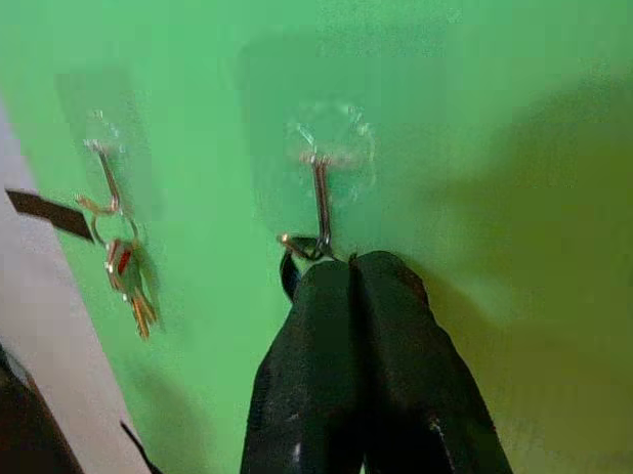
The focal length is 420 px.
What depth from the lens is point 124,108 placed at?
0.136 metres

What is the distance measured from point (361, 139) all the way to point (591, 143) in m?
0.044

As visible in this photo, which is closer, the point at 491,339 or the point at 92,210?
the point at 491,339

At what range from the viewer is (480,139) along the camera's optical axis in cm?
7.9

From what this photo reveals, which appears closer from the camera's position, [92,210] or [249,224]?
[249,224]

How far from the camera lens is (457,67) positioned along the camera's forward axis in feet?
0.248

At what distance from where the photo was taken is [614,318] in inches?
3.12

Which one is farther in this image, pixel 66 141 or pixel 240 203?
pixel 66 141

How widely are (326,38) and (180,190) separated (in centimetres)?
7.5

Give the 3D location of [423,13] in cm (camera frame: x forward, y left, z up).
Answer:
(7.5, -1.9, 4.1)

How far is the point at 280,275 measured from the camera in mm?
127

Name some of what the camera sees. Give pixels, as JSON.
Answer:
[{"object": "clear adhesive hook", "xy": [322, 203]}]

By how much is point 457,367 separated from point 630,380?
4.3 cm

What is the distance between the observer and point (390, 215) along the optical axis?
97 millimetres

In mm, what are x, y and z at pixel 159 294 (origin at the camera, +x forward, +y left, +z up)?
(183, 70, -25)

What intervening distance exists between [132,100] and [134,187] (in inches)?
1.37

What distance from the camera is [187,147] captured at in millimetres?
127

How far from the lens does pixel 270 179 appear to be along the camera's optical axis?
114mm
